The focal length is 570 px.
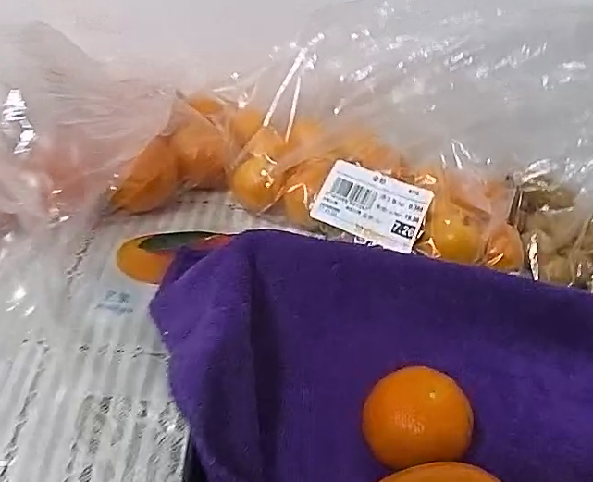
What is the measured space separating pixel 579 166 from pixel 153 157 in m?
0.245

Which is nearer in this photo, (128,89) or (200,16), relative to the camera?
(128,89)

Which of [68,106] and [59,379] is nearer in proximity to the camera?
[59,379]

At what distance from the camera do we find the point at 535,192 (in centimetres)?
32.3

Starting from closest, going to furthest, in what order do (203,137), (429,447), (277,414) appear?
(429,447) < (277,414) < (203,137)

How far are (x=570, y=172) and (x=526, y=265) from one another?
0.069 metres

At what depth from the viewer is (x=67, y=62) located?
10.51 inches

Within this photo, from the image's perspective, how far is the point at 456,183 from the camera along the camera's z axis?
304mm

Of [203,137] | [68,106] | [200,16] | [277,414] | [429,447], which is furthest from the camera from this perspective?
[200,16]

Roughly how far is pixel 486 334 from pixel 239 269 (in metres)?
0.116

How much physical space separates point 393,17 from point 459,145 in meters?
0.085

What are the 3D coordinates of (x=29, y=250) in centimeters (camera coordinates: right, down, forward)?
(-11.6, -0.2, 22.9)

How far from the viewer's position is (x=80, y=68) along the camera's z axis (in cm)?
27.6

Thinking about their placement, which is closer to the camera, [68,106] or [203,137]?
[68,106]

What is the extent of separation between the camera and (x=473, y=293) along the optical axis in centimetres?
24.5

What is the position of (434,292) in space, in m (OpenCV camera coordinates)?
(0.060, 0.022, 0.244)

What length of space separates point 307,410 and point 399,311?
0.205ft

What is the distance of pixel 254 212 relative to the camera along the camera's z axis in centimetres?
31.6

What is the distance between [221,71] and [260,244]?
0.167 m

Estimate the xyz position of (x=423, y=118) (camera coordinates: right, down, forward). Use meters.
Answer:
(0.069, -0.072, 0.320)

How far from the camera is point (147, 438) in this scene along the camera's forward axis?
0.639 ft

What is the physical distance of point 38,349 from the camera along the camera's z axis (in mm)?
220

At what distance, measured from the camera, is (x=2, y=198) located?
22.2cm
